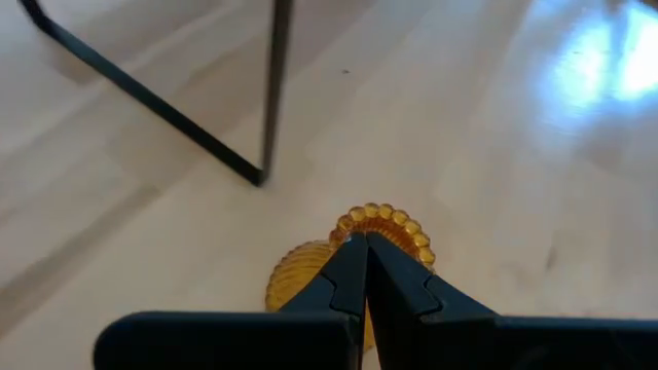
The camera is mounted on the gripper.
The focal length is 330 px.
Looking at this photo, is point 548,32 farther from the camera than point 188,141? Yep
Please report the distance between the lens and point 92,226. Approx. 18.8 cm
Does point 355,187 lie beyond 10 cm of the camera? Yep
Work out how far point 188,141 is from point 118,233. Approx. 7.3 cm
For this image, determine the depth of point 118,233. Approx. 18.9 cm
